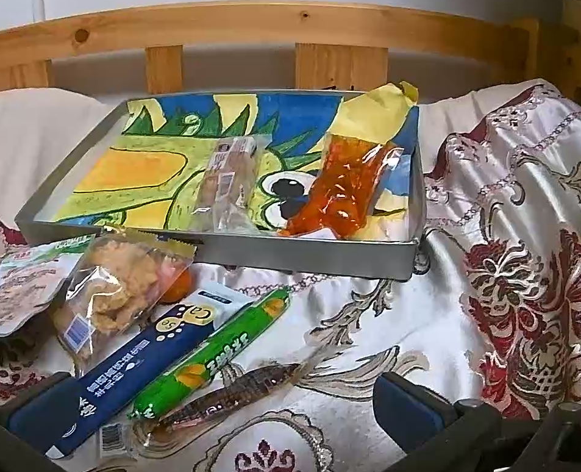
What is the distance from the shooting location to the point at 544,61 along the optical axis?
50.7 centimetres

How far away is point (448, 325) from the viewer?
226 millimetres

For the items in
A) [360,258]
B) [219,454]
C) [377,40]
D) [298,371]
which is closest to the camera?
[219,454]

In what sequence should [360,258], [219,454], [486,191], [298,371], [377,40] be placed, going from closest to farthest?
[219,454] < [298,371] < [360,258] < [486,191] < [377,40]

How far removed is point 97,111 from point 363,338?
432mm

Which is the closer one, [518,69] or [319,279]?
[319,279]

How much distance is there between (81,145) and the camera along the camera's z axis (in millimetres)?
459

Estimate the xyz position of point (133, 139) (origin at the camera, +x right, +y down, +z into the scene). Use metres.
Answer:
(-0.183, -0.117, 0.511)

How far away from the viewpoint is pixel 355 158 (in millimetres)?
351

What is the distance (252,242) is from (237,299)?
0.136ft

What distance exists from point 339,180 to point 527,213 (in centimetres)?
15.5

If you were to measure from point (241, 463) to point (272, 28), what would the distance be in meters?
0.482

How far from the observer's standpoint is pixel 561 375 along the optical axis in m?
0.220

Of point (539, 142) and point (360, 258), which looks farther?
point (539, 142)

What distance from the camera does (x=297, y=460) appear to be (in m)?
0.175

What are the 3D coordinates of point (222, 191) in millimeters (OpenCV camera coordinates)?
(-54, -36, 358)

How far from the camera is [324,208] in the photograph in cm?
33.9

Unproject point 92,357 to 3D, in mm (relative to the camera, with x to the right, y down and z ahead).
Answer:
(-120, 74, 254)

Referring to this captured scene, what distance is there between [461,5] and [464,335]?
20.91 inches

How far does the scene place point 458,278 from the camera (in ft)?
0.870

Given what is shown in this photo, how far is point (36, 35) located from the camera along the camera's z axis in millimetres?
488

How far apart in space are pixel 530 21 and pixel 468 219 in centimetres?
36.0

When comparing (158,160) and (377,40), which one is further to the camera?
(377,40)
